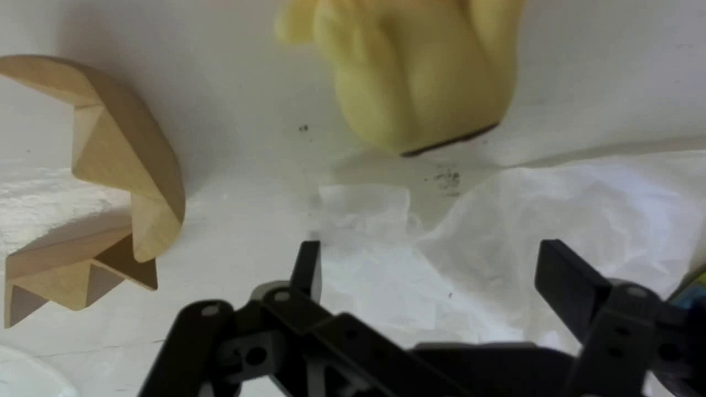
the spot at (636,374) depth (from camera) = 3in.
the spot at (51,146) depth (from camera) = 6in.
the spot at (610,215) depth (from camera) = 7in.
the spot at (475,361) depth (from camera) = 4in.
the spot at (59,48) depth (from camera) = 5in.
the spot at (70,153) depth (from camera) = 6in.
